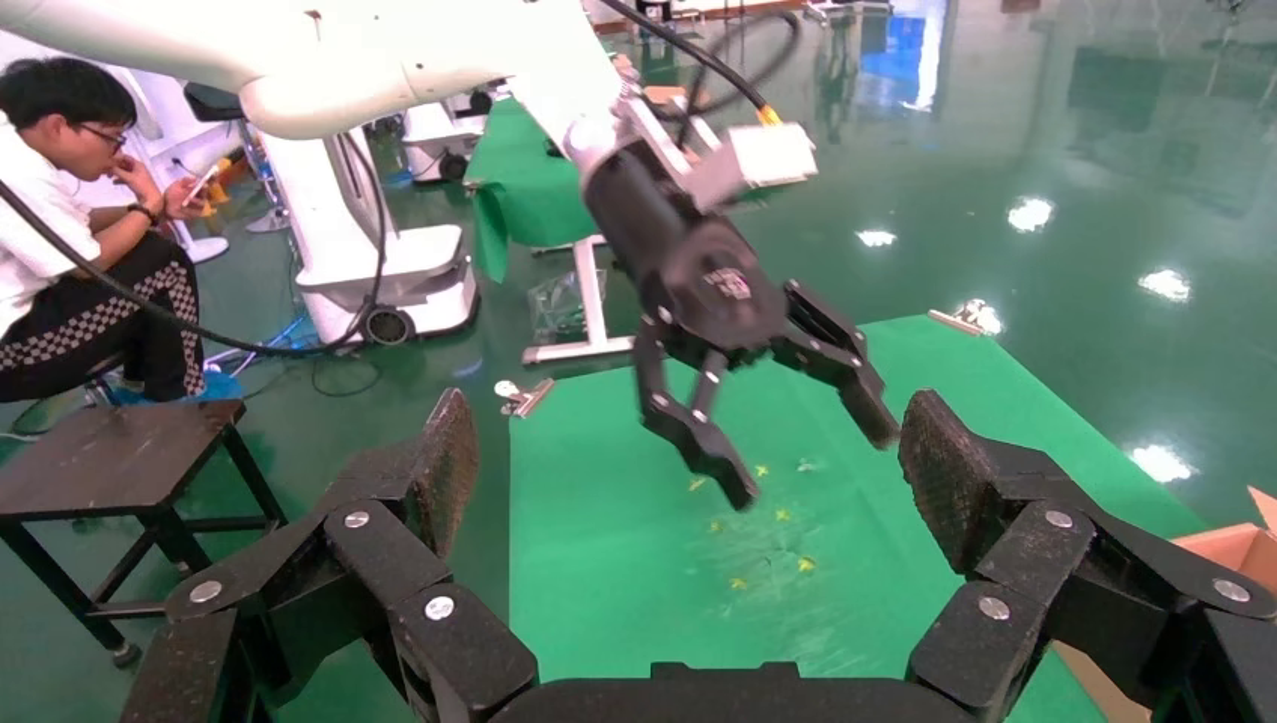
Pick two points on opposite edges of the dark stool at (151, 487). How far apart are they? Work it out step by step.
True size ~ 51.9 cm
Opposite edges: (45, 583), (243, 405)
Size in pixels = sqrt((243 - 45)**2 + (583 - 405)**2) = 266 px
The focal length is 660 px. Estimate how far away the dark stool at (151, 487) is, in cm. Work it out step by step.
Distance from the camera = focal length * true size / size in pixels = 660 * 51.9 / 266 = 128.8 cm
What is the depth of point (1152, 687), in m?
0.092
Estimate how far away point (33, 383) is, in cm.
151.7
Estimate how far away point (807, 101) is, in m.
3.892
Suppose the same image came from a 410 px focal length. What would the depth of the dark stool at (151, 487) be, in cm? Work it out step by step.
Distance from the camera = focal length * true size / size in pixels = 410 * 51.9 / 266 = 80.0 cm
